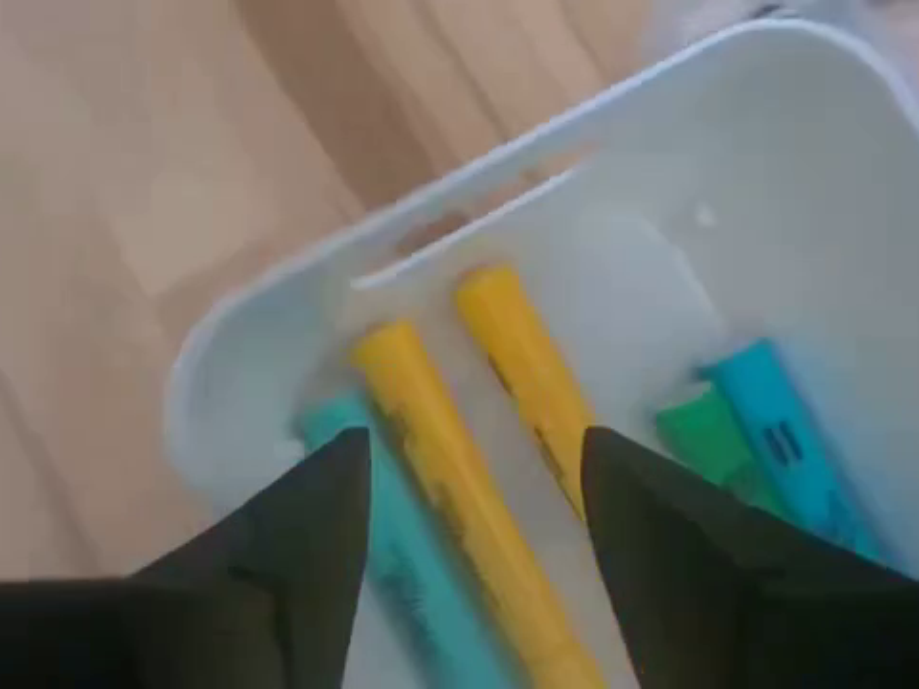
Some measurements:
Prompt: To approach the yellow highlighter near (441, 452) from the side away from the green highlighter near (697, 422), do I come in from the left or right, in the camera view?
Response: left

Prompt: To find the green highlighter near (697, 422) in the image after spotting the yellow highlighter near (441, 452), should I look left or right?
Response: right

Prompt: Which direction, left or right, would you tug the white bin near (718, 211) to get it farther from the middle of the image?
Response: right

